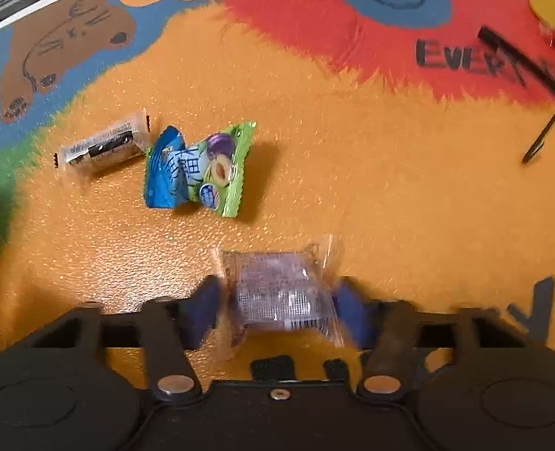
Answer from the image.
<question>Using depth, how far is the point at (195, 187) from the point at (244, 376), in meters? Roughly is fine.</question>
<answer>Approx. 0.10m.</answer>
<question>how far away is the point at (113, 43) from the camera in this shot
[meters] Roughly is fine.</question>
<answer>Approx. 0.25m.</answer>
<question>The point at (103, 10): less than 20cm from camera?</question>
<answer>No.</answer>
